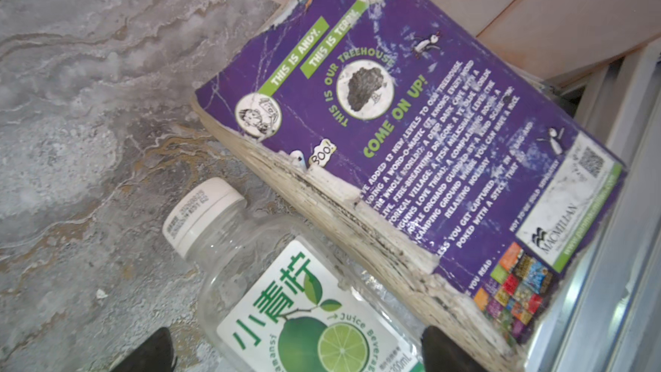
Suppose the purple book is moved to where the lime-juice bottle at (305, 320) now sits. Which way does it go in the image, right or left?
left
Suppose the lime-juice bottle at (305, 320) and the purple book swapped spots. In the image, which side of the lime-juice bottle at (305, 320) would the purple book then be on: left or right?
left
